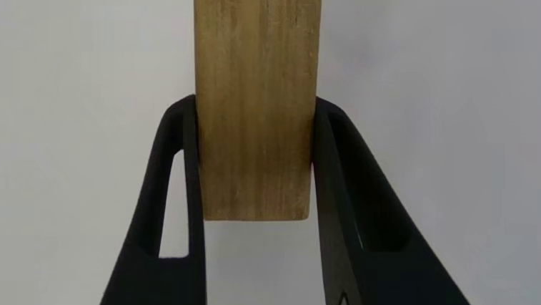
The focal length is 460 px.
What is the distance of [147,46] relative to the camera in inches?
9.65

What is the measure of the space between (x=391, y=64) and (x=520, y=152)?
9.3 cm

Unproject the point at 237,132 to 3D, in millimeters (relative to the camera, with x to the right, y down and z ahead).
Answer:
(-8, -5, 114)

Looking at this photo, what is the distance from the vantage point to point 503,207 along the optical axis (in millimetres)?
287

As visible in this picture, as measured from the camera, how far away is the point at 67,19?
238 millimetres

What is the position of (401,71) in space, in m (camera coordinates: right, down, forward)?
(0.071, -0.045, 0.261)

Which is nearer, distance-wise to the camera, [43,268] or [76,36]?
[76,36]

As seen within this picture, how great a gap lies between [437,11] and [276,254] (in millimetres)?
164

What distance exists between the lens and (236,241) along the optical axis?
278mm

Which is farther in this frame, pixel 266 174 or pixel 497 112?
pixel 497 112

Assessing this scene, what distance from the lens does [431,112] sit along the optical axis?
0.880 feet

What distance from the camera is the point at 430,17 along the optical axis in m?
0.255

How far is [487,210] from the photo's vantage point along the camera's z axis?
286 mm

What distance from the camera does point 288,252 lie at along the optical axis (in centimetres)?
28.2

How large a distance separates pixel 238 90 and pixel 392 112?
0.174 meters

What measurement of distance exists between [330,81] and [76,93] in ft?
0.466

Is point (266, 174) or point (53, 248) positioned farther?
point (53, 248)

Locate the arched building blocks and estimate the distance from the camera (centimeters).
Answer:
(257,100), 11.2 centimeters
